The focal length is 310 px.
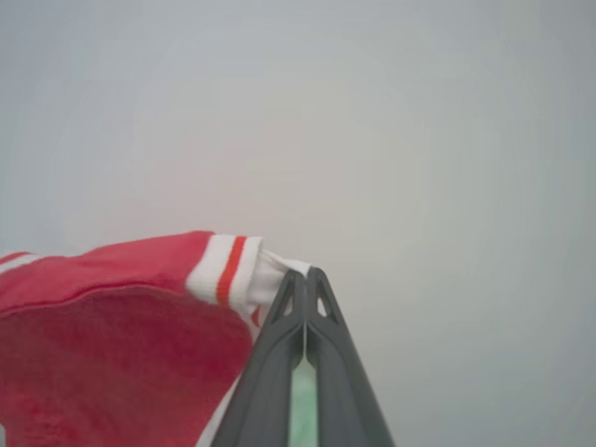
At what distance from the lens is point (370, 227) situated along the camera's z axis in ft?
1.11

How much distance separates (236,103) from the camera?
1.184 feet

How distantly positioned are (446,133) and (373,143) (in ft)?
0.25

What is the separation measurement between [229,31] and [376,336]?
370mm

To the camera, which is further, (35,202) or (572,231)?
(35,202)

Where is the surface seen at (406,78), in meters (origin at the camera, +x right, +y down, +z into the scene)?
(0.116, -0.155, 0.326)

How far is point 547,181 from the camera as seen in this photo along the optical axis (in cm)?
30.1

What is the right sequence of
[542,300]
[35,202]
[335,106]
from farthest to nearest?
[35,202]
[335,106]
[542,300]

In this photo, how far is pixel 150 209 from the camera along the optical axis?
403mm

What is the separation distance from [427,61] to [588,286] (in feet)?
0.87

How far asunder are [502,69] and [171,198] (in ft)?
1.32

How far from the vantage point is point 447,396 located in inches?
11.52

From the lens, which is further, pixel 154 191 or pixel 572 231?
pixel 154 191

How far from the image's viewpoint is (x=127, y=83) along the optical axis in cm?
38.4

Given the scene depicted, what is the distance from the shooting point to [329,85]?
13.39 inches

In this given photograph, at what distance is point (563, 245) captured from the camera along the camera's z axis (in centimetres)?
29.9

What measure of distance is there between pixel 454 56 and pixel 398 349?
0.30 meters

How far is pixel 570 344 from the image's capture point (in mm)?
271

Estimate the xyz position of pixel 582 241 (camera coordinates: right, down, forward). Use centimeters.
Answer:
(28.2, 1.8, 29.5)

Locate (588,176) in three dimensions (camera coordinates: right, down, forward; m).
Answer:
(0.287, -0.046, 0.294)

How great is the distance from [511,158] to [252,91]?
0.942ft

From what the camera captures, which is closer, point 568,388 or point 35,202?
point 568,388

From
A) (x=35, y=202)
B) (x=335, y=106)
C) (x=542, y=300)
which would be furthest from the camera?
(x=35, y=202)
